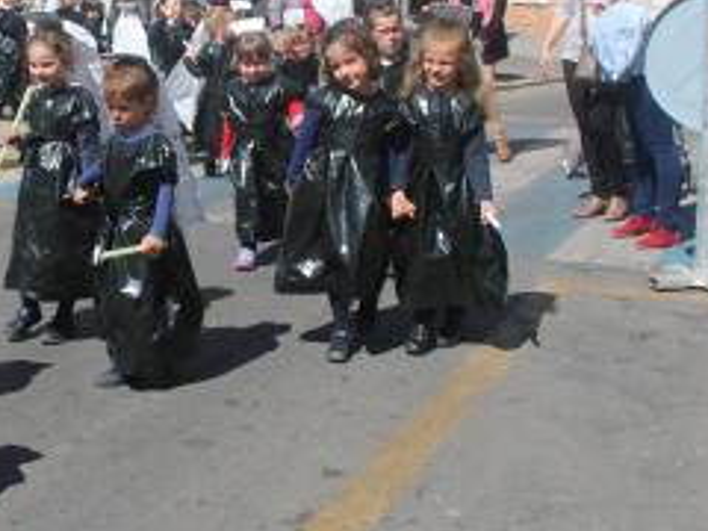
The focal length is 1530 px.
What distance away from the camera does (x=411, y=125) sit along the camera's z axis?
644cm

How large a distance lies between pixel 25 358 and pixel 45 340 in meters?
0.27

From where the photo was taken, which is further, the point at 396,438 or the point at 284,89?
the point at 284,89

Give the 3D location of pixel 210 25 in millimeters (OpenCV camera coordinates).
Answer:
(-1099, -1856, 11731)

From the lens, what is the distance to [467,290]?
654 cm

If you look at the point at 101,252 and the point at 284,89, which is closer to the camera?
the point at 101,252

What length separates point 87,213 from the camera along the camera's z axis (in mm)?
6300

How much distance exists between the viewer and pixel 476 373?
630cm

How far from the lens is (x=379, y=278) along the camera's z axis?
6460 mm

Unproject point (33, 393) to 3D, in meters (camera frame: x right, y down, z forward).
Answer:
(-1.22, 0.49, 5.81)

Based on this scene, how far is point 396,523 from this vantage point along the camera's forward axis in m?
4.62

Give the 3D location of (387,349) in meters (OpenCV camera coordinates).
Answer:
(0.14, 0.36, 6.63)

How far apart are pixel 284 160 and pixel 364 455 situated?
3389 millimetres

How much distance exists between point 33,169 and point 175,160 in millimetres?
740

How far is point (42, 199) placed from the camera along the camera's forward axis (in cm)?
629

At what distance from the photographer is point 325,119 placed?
6.42 m

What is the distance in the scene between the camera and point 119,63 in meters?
5.94

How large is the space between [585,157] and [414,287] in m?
4.21

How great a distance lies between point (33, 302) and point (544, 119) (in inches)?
360

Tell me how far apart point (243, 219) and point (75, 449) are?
322cm
